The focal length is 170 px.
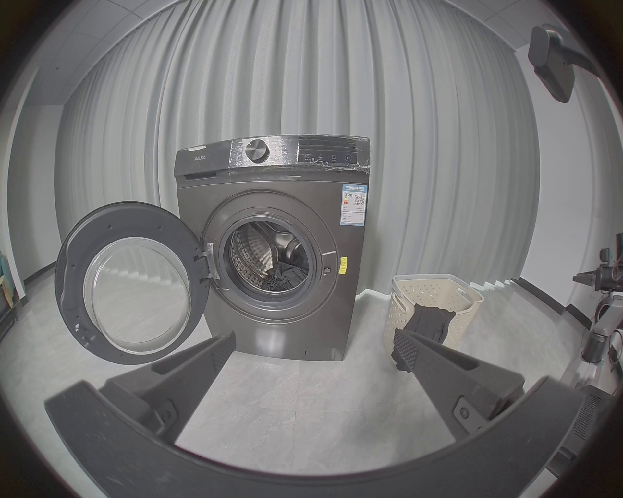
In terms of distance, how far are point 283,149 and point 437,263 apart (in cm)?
125.6

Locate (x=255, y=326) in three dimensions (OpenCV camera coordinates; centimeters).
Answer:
(-21.9, 30.9, 60.0)

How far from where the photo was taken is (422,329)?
46.8 cm

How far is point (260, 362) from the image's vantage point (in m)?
0.645

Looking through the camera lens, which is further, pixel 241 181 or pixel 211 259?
pixel 211 259

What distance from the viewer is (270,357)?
669mm

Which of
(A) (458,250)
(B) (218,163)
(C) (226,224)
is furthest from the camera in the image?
(A) (458,250)

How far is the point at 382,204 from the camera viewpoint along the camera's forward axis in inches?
40.04

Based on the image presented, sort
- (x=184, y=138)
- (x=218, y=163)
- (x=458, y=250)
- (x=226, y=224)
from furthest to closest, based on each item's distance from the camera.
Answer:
(x=458, y=250) → (x=184, y=138) → (x=226, y=224) → (x=218, y=163)

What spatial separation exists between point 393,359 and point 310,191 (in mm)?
716

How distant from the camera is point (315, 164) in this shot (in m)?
0.397

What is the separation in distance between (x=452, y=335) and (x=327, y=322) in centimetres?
55.8

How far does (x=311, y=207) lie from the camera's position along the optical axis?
447 mm

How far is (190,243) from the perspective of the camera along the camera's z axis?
0.434m

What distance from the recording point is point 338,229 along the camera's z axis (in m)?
0.462

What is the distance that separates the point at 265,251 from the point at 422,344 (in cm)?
78.6

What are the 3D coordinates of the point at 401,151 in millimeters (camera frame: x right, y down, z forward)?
(546, -583, 856)

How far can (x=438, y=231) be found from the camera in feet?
3.308

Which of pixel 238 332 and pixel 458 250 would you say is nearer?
pixel 238 332

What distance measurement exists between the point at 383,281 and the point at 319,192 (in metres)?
0.946

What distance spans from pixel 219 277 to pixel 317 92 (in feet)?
3.672

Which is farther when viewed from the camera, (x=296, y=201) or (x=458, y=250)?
(x=458, y=250)

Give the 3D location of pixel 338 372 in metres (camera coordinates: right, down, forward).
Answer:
(0.117, 0.533, 0.610)
